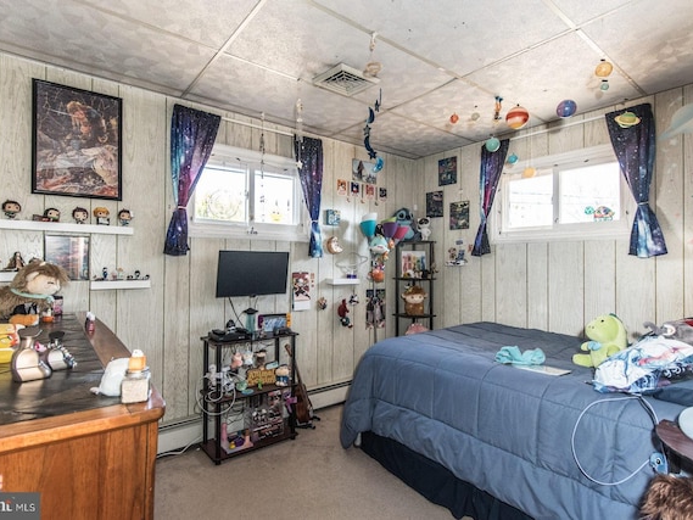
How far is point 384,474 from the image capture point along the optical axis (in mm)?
2559

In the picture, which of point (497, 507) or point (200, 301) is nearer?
point (497, 507)

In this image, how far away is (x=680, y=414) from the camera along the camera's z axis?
4.47 ft

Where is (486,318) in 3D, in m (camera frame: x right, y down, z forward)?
(1.32, 0.55, 3.71)

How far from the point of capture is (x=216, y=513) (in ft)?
7.03

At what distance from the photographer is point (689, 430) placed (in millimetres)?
1247

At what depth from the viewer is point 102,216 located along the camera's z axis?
2521mm

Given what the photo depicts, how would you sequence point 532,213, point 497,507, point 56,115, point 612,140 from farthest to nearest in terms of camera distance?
point 532,213
point 612,140
point 56,115
point 497,507

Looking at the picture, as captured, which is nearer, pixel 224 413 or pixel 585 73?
pixel 585 73

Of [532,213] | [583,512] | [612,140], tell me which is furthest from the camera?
[532,213]

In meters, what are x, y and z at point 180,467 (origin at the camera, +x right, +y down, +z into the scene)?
(-1.10, 1.38, 2.62)

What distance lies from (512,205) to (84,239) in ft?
11.1

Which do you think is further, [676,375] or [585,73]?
[585,73]

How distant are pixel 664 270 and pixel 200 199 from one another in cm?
334

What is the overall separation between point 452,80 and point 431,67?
0.24 m

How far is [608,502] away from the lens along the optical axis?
1540mm

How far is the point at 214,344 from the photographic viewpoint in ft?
8.93

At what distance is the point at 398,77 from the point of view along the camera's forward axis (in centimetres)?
249

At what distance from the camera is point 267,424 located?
9.76 feet

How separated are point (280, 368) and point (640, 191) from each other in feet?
9.44

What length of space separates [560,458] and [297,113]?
2780mm

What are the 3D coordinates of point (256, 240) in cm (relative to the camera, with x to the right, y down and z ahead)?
(-74, -16, 322)

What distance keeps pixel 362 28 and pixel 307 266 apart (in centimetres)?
202
